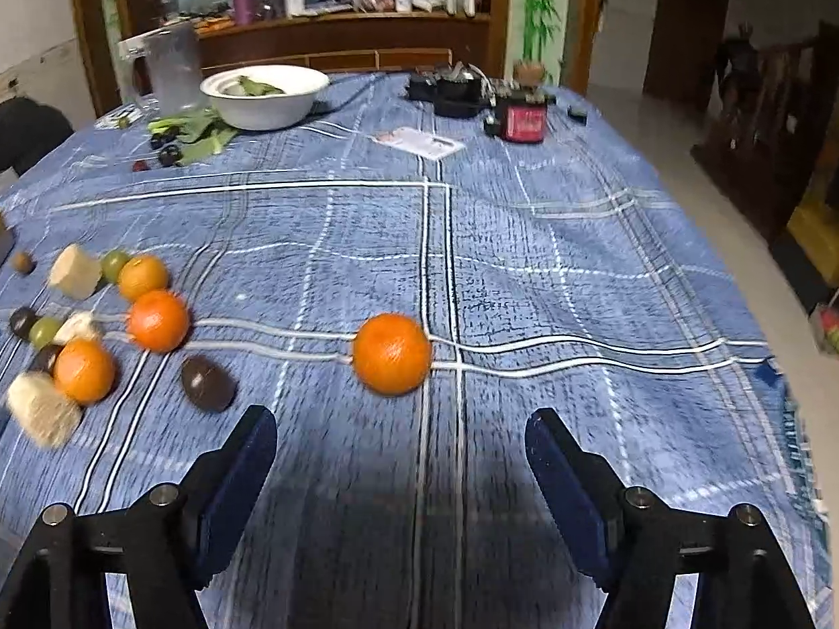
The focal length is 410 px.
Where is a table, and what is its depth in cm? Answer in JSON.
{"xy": [574, 269], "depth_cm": 24.4}
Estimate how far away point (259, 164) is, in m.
0.360
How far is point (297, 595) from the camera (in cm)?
11.6
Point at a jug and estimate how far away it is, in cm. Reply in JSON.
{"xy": [174, 68], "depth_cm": 43.8}
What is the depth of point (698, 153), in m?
2.430
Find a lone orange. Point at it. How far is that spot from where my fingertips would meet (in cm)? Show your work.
Where the fingertips would meet: pixel (402, 415), depth: about 12.9 cm
Lone orange: pixel (390, 354), depth: about 16.9 cm
Ahead = object depth - fingertip depth = 16.9 - 12.9 = 4.0 cm
Right of the fingertips: about -0.4 cm
Down from the fingertips: about -1.5 cm
Straight-line distance = sqrt(ahead^2 + right^2 + down^2) = sqrt(4.0^2 + (-0.4)^2 + (-1.5)^2) = 4.3 cm
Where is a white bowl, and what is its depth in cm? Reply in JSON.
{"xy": [265, 98], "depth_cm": 37.9}
